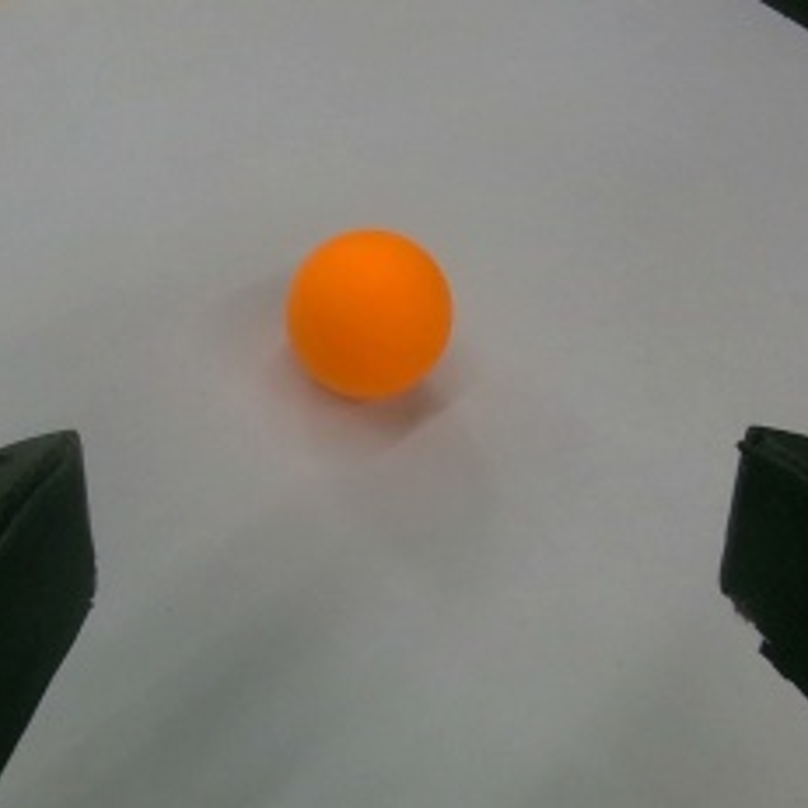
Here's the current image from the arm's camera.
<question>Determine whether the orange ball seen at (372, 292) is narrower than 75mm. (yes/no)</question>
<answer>Yes.</answer>
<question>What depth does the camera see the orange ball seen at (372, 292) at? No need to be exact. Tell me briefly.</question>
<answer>167mm or so.</answer>
